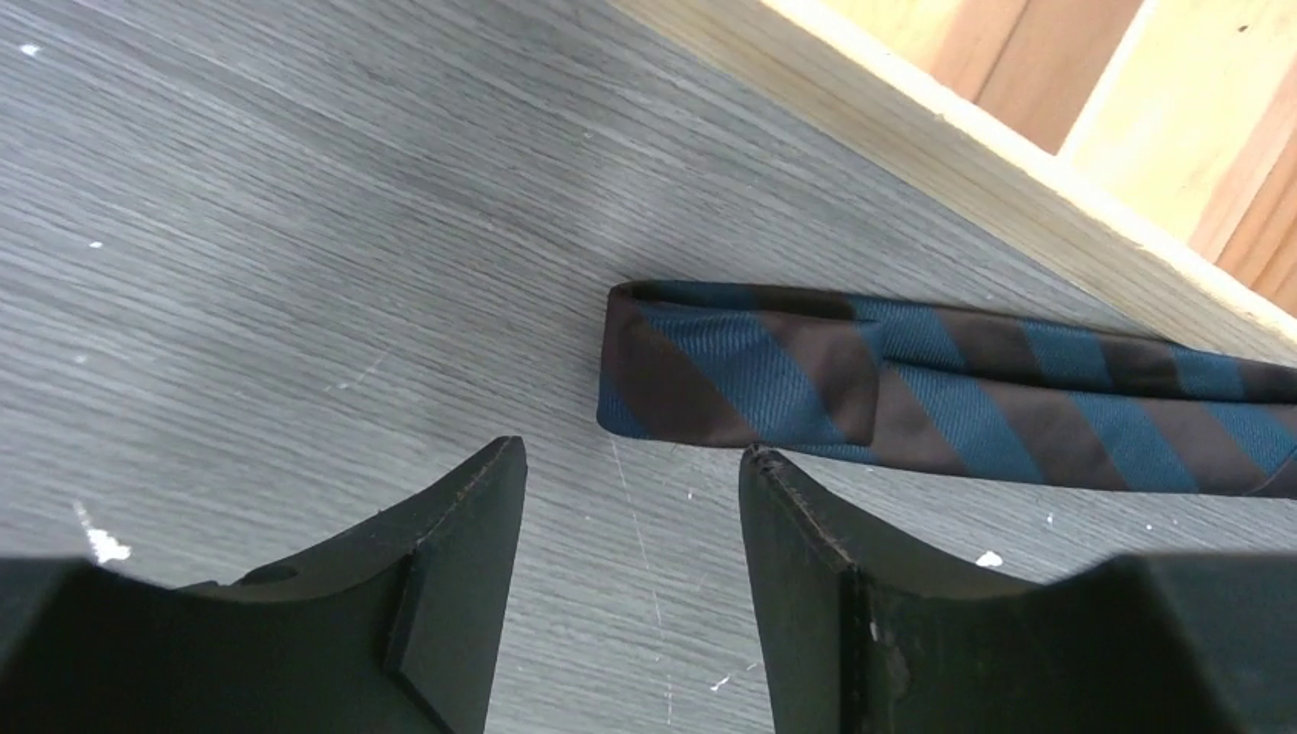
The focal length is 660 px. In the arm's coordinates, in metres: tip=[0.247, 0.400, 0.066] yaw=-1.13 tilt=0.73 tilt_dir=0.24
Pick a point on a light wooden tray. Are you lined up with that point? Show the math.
Light wooden tray: pixel (785, 45)
Going straight down, the gripper lands at: (611, 427)
Error right in the image ≈ 0.038 m
Error up in the image ≈ 0.093 m
Image right, in the arm's axes = (cos(yaw), sin(yaw)) = (cos(-1.13), sin(-1.13)) = (0.427, -0.904)
Image up, in the arm's axes = (-sin(yaw), cos(yaw)) = (0.904, 0.427)
Move = error right * image right + error up * image up = 0.038 * (0.427, -0.904) + 0.093 * (0.904, 0.427) = (0.100, 0.005) m
Goal = tip + move = (0.247, 0.400) + (0.100, 0.005) = (0.347, 0.405) m
Distance to move = sqrt(0.100^2 + 0.005^2) = 0.100 m
Lined up (within 0.02 m)? 0.100 >= 0.02, so no
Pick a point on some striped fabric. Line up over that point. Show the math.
Striped fabric: pixel (852, 378)
Going straight down, the gripper lands at: (611, 427)
Error right in the image ≈ 0.065 m
Error up in the image ≈ 0.012 m
Image right, in the arm's axes = (cos(yaw), sin(yaw)) = (cos(-1.13), sin(-1.13)) = (0.427, -0.904)
Image up, in the arm's axes = (-sin(yaw), cos(yaw)) = (0.904, 0.427)
Move = error right * image right + error up * image up = 0.065 * (0.427, -0.904) + 0.012 * (0.904, 0.427) = (0.039, -0.054) m
Goal = tip + move = (0.247, 0.400) + (0.039, -0.054) = (0.286, 0.346) m
Distance to move = sqrt(0.039^2 + (-0.054)^2) = 0.067 m
Lined up before the move (within 0.02 m)? 0.067 >= 0.02, so no
